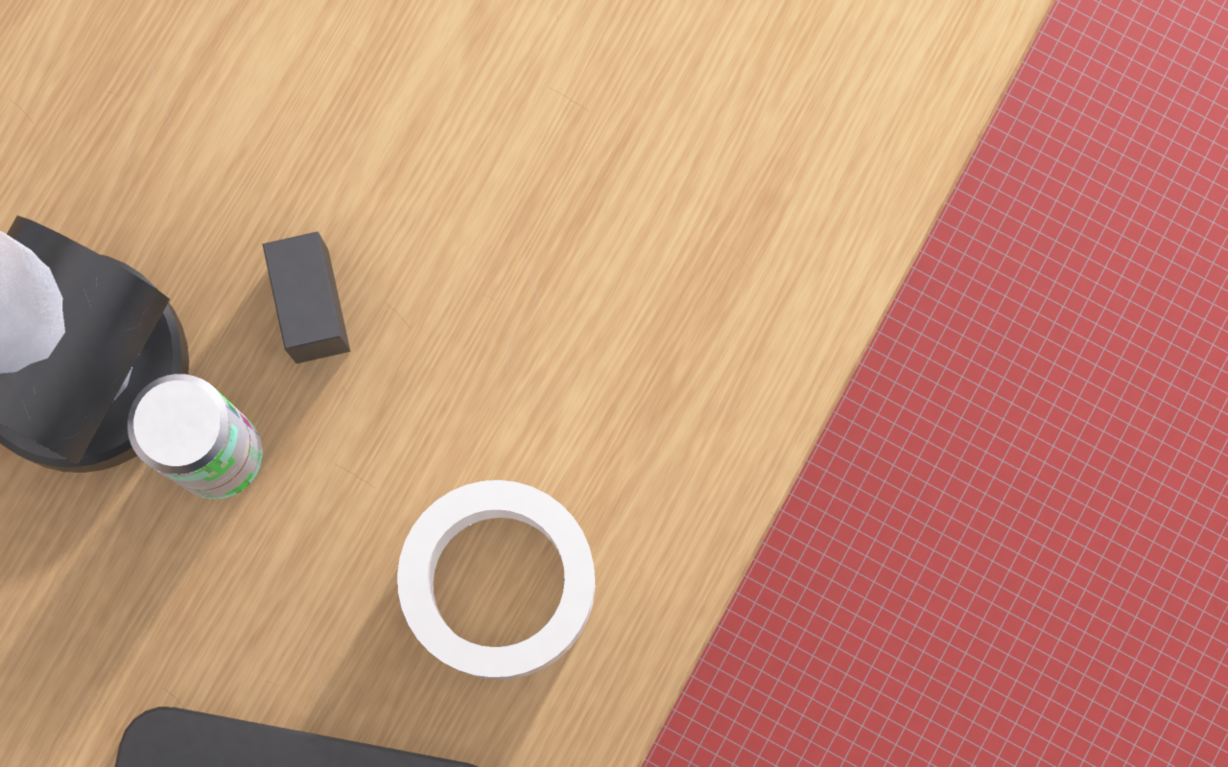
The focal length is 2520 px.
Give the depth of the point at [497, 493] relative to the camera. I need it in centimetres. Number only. 140
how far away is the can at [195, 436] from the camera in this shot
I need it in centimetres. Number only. 131
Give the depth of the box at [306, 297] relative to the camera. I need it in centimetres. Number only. 141
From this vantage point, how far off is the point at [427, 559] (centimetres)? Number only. 139
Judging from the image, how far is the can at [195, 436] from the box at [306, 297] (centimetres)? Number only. 13
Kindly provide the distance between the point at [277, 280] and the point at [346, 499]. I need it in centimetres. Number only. 13
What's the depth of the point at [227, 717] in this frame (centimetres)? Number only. 142
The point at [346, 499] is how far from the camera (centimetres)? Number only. 144
